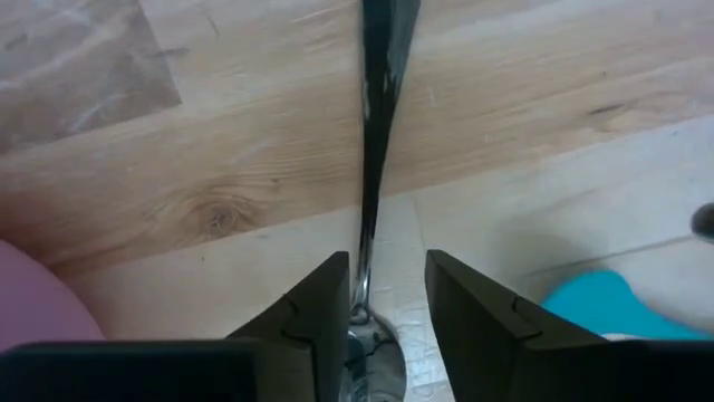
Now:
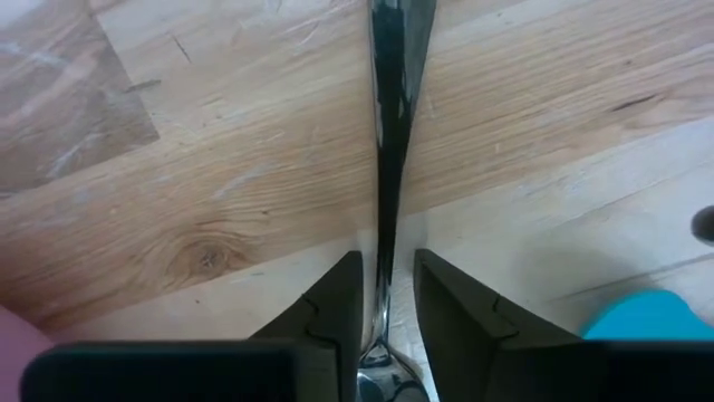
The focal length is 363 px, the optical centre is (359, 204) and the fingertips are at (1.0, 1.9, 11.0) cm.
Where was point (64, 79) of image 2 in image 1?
[93, 38]
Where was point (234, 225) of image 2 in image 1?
[245, 189]
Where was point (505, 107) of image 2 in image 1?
[496, 104]
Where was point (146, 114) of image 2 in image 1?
[171, 79]
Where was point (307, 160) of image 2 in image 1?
[318, 135]
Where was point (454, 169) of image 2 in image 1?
[446, 154]
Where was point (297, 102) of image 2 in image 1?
[314, 81]
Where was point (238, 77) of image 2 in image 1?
[261, 54]
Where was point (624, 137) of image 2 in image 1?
[595, 138]
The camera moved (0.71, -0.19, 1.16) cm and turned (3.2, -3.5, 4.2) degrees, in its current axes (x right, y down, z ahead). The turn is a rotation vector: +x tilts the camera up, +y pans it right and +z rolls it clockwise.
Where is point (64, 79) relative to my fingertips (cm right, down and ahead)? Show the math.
In image 1: (93, 38)
Lens distortion: small
With the camera's turn undone = (93, 38) rotated by (-3.2, 3.5, -4.2) degrees = (121, 86)
Parallax in x = 121 - 64 = 57 px
Pixels from centre = 121 - 359 = -238 px
Depth = (focal length × move right - pixels from centre × move ahead) / parallax = (363 × 0.71 - (-238) × 1.16) / 57 = (257.73 - (-276.08)) / 57 = 533.81 / 57 = 9.4 cm
Right of the camera = (x - centre x) × depth / focal length = (64 - 359) × 9.4 / 363 = -7.6 cm
Down from the camera = (y - centre y) × depth / focal length = (79 - 204) × 9.4 / 363 = -3.2 cm
From the fingertips = (right, down, depth) - fingertips = (-7.6, -3.2, 9.4) - (1.0, 1.9, 11.0) = (-8.6, -5.1, -1.6) cm
Would closing now pinch that exact spot? no
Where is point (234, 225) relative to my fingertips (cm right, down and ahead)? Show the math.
In image 1: (245, 189)
Lens distortion: small
With the camera's turn undone = (245, 189) rotated by (-3.2, 3.5, -4.2) degrees = (269, 217)
Parallax in x = 269 - 234 = 35 px
Pixels from centre = 269 - 359 = -90 px
Depth = (focal length × move right - pixels from centre × move ahead) / parallax = (363 × 0.71 - (-90) × 1.16) / 35 = (257.73 - (-104.4)) / 35 = 362.13 / 35 = 10.3 cm
Right of the camera = (x - centre x) × depth / focal length = (234 - 359) × 10.3 / 363 = -3.5 cm
Down from the camera = (y - centre y) × depth / focal length = (225 - 204) × 10.3 / 363 = 0.6 cm
From the fingertips = (right, down, depth) - fingertips = (-3.5, 0.6, 10.3) - (1.0, 1.9, 11.0) = (-4.5, -1.3, -0.7) cm
Would closing now pinch that exact spot? maybe
